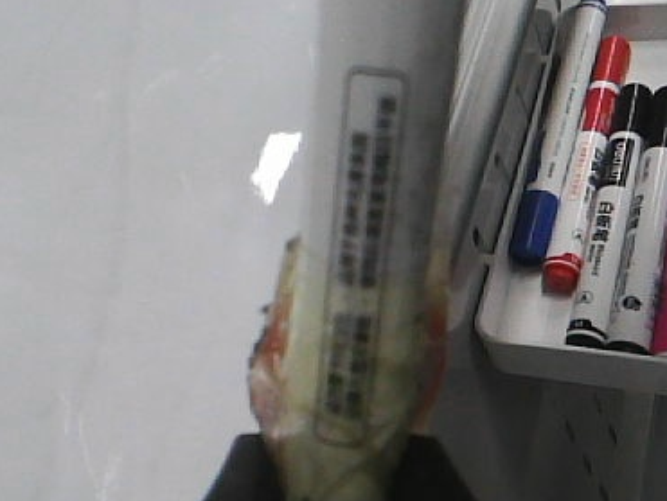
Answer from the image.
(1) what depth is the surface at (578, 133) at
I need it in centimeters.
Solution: Estimated at 40.2 centimeters.
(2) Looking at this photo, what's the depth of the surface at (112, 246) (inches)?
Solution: Around 6.9 inches.
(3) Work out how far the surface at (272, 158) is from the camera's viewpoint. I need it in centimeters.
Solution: 20.0 centimeters from the camera.
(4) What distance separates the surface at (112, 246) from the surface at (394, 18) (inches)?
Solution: Just about 4.5 inches.
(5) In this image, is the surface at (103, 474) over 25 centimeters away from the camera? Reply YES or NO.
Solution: NO
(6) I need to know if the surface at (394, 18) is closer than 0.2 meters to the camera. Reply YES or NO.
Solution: YES
